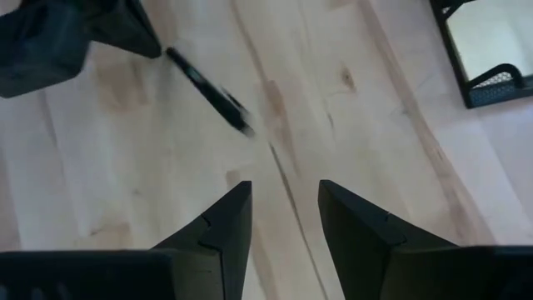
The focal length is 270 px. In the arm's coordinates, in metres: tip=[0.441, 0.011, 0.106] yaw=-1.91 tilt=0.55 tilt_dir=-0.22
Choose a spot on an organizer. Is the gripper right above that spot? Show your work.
Organizer: pixel (491, 50)
Going straight down, the gripper lands at: (288, 197)
Gap right in the picture ≈ 0.181 m
Gap up in the picture ≈ 0.127 m
Picture right, in the arm's axes = (cos(yaw), sin(yaw)) = (cos(-1.91), sin(-1.91)) = (-0.333, -0.943)
Picture up, in the arm's axes = (-sin(yaw), cos(yaw)) = (0.943, -0.333)
Move = gap right × picture right + gap up × picture up = 0.181 × (-0.333, -0.943) + 0.127 × (0.943, -0.333) = (0.059, -0.213) m
Target = tip + move = (0.441, 0.011) + (0.059, -0.213) = (0.500, -0.202) m
Distance to move = √(0.059² + (-0.213)²) = 0.221 m
Lined up (within 0.02 m)? 0.221 ≥ 0.02, so no
